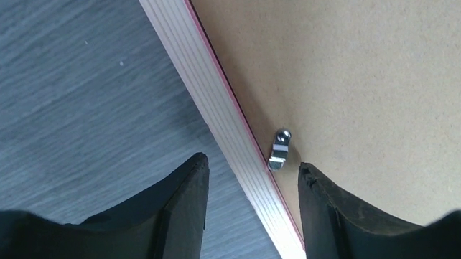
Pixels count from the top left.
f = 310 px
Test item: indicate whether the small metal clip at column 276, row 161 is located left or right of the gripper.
right
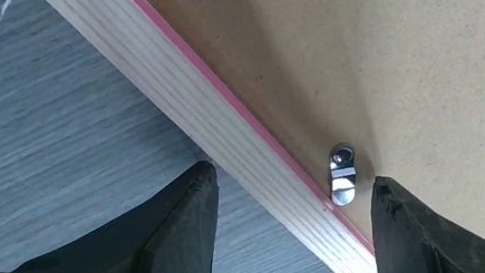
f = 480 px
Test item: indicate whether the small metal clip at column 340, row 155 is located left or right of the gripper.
right
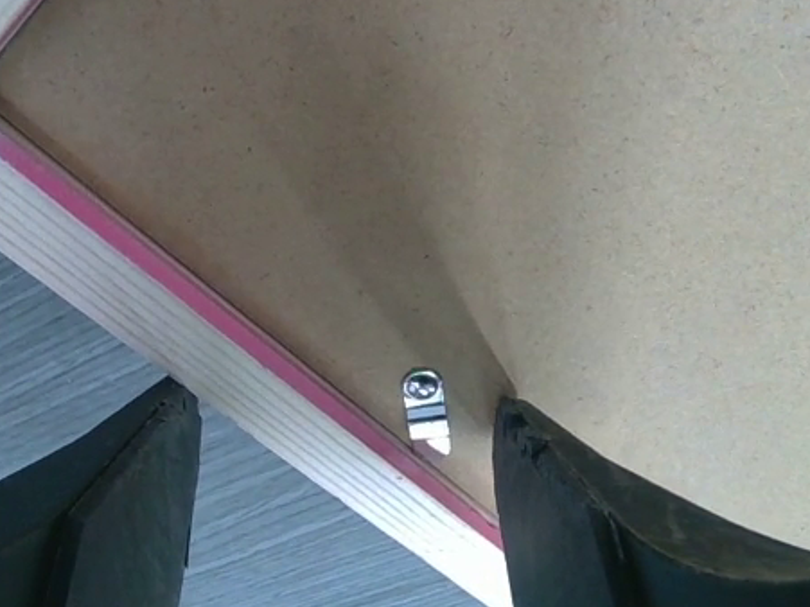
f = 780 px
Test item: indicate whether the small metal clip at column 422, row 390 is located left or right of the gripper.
right
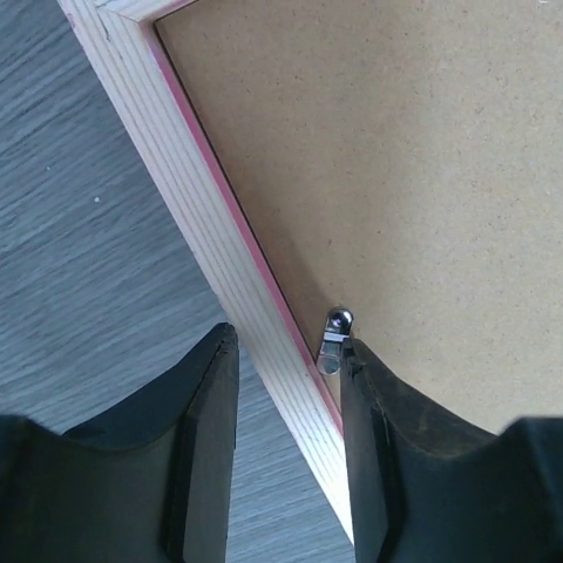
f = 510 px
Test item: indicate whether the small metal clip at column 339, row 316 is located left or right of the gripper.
right
